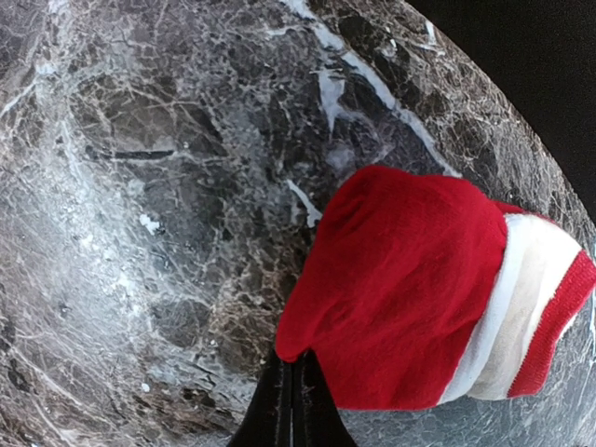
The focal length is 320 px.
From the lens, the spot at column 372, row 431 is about 11 centimetres away.
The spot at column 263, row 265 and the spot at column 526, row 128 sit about 13 centimetres from each other.
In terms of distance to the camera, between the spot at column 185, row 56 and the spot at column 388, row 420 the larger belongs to the spot at column 388, row 420.
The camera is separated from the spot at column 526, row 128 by 12 centimetres.
